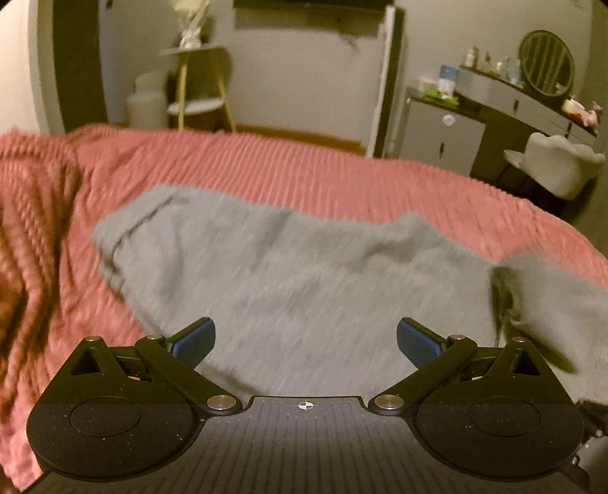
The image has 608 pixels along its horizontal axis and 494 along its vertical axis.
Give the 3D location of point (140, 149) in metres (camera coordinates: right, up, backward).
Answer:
(-0.370, 0.222, -0.513)

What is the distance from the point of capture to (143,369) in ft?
0.251

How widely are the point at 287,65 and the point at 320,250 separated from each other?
5.833 feet

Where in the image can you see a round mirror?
(547, 63)

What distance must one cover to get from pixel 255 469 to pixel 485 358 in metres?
0.078

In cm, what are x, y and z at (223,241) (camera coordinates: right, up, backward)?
(-9.3, 1.1, -30.1)

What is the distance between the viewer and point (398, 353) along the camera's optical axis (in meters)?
0.232

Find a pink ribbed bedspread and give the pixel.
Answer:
[265,171]

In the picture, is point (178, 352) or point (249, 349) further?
point (249, 349)

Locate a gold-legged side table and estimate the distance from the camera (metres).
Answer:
[195,106], 1.673 metres

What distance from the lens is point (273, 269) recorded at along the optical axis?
0.948 feet

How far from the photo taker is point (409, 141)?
132.4 cm

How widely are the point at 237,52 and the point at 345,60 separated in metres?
0.754

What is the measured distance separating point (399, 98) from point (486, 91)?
19.21 inches

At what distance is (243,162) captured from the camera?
0.476m

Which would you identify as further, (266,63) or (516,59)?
(266,63)

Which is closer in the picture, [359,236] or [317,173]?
[359,236]

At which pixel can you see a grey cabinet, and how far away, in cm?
(440, 133), 123.3 cm

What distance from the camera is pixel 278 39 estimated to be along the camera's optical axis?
4.851ft

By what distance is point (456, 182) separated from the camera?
0.506m

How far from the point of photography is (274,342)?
0.226 meters

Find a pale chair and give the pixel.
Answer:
(559,163)
